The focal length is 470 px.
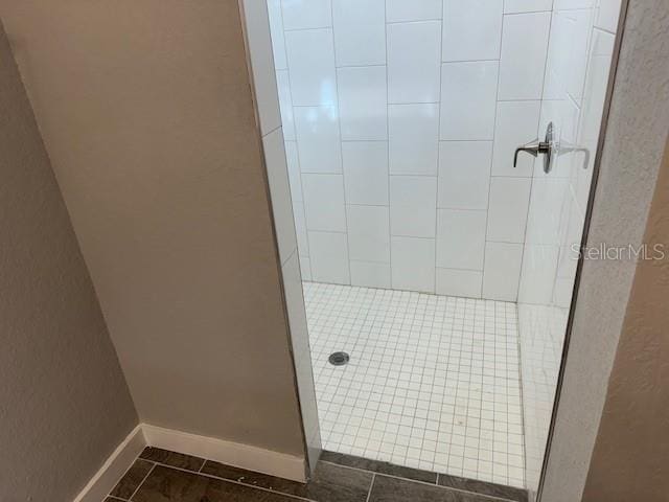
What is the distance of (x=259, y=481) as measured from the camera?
61.8 inches

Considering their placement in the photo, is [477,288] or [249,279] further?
[477,288]

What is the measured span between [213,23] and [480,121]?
4.76 ft

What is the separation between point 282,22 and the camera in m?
2.20

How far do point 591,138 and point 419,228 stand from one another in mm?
1535

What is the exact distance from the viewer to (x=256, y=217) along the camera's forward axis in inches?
46.4

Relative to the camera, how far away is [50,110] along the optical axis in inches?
47.0

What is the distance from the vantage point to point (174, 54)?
1.04m

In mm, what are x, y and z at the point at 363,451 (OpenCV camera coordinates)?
(102, 709, 1663)

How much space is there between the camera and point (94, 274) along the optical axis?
1434 millimetres

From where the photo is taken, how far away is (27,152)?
120 cm

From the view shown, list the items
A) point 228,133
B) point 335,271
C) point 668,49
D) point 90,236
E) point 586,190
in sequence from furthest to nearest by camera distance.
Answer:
1. point 335,271
2. point 90,236
3. point 228,133
4. point 586,190
5. point 668,49

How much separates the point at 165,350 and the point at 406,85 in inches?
59.8

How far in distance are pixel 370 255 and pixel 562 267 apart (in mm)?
1495

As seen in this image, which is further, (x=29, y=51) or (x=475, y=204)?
(x=475, y=204)

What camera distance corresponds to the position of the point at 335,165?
2.42 m

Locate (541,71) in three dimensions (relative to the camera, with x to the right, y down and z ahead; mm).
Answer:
(858, -741, 1941)

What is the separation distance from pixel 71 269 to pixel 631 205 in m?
1.39

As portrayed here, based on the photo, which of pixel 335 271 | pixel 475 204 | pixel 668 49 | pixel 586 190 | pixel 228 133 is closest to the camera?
pixel 668 49

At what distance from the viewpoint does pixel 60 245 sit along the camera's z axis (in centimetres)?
133

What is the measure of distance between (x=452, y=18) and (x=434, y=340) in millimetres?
1427

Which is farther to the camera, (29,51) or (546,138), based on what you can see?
(546,138)

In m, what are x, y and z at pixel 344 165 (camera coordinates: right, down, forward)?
(0.05, -0.44, 2.41)
